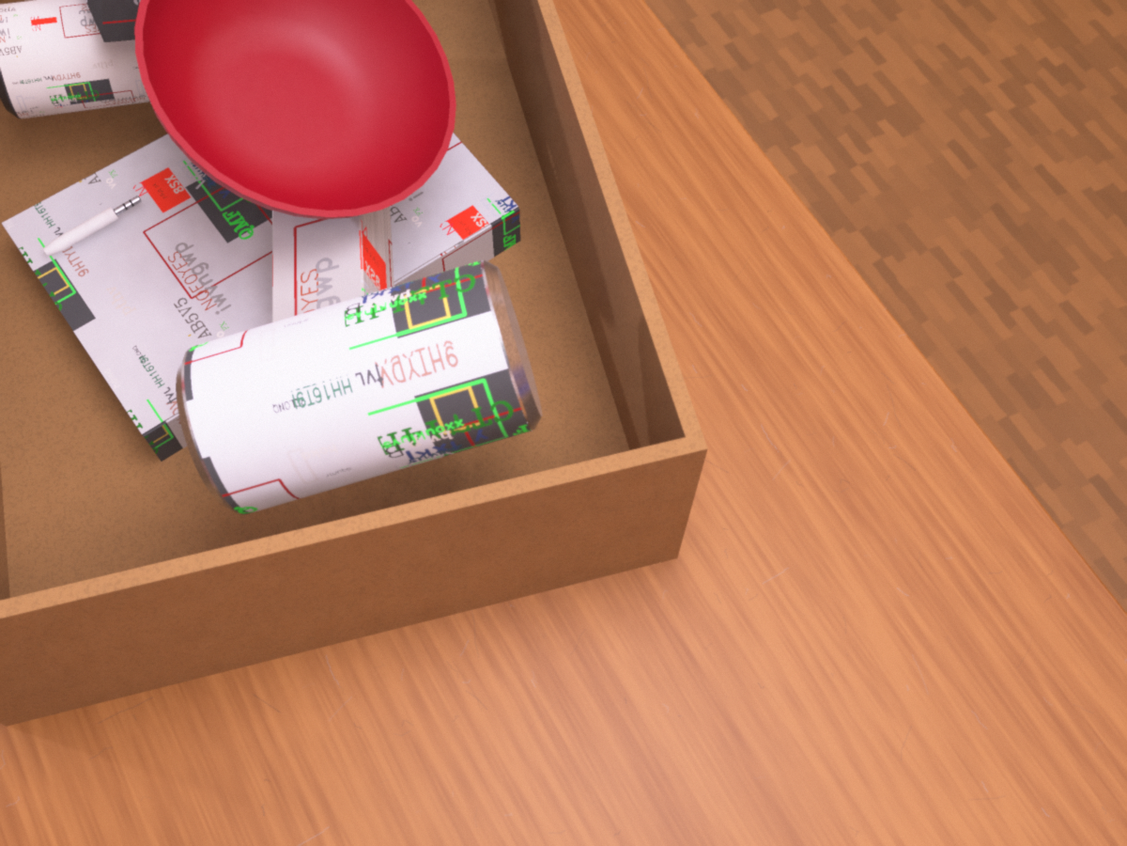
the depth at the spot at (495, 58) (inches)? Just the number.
27
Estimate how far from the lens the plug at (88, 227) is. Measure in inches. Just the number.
23
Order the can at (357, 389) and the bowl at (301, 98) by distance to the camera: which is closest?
can
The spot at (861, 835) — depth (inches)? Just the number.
20
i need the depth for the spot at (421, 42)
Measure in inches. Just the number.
22
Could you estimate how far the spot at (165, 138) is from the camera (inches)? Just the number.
25
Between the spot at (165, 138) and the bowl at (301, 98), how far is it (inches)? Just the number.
4
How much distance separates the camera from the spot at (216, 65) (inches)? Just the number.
21
